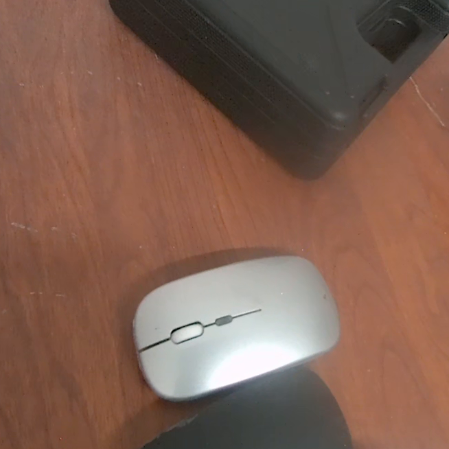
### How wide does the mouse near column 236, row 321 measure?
I'd estimate 5 cm.

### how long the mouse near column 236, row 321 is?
It comes to about 11 cm.

